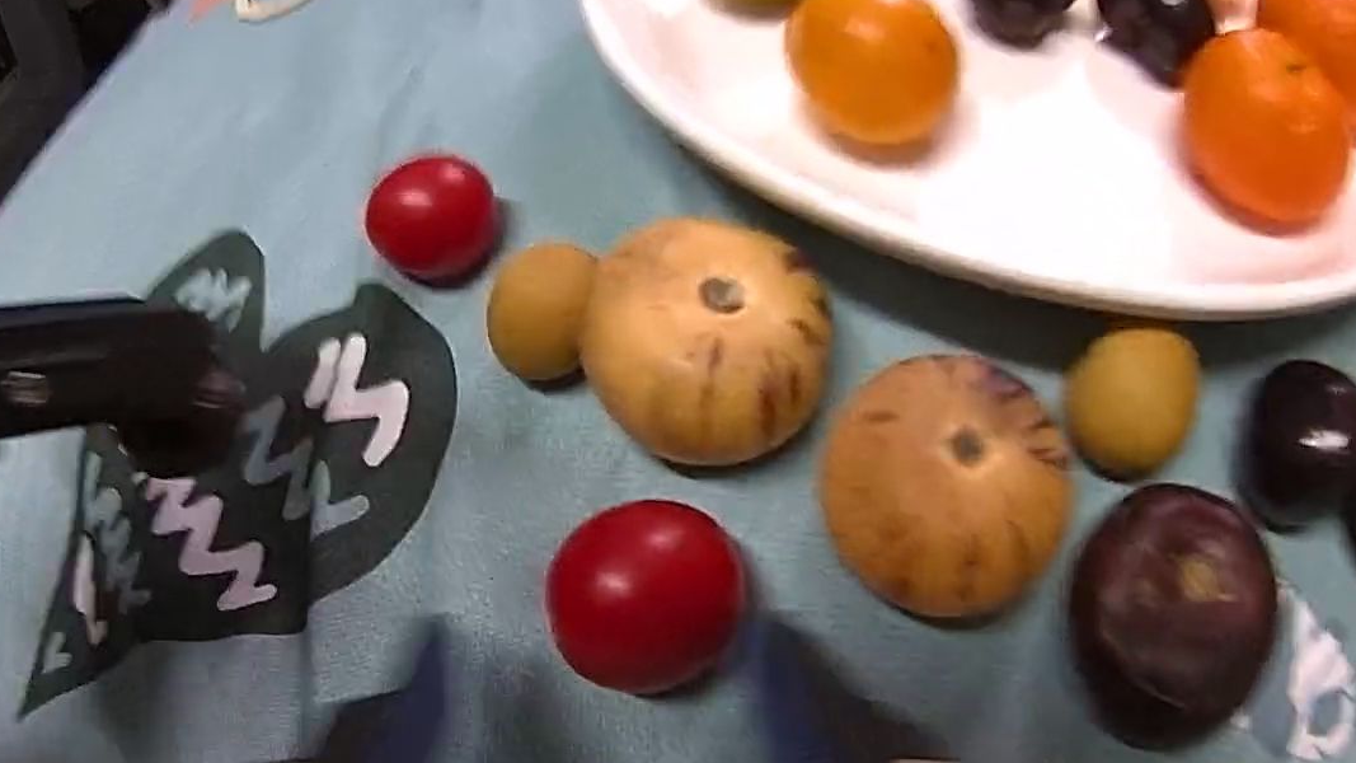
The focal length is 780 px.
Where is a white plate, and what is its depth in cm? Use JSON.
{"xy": [1056, 187], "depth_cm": 14.5}
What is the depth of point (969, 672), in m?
0.117
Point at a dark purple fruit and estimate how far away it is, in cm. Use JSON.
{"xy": [1176, 589], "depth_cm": 9.6}
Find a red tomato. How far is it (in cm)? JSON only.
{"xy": [647, 583], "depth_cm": 11.5}
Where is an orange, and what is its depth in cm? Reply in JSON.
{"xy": [1239, 153], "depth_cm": 11.3}
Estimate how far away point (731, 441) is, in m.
0.125
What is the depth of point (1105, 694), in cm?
9.9
